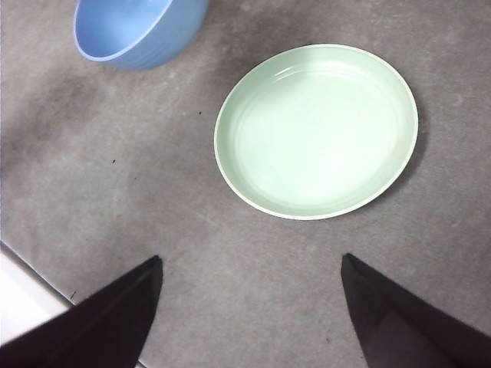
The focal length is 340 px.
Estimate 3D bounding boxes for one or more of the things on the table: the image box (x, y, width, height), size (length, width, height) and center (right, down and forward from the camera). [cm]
1. light green plate: [214, 44, 203, 175]; [19.4, 19.3, 2.4]; [6.7, -5.8, 35.9] cm

